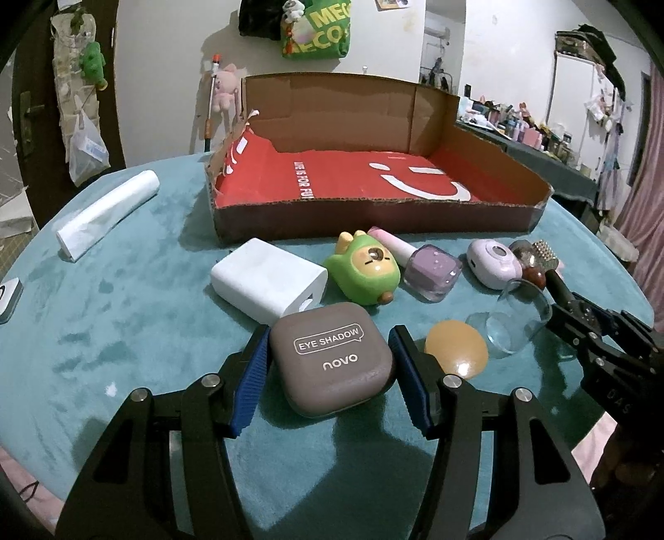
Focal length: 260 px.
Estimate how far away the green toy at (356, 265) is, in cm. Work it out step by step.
True size ≈ 4.3 cm
Edges: (333, 252), (396, 288)
Size in pixels = √((396 - 333)² + (288 - 252)²) = 73 px
Distance from the camera = focal length × true size / size in pixels = 260 × 4.3 / 73 = 15.3 cm
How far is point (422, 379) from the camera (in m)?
0.075
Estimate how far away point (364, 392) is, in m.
0.090
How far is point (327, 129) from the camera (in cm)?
37.7
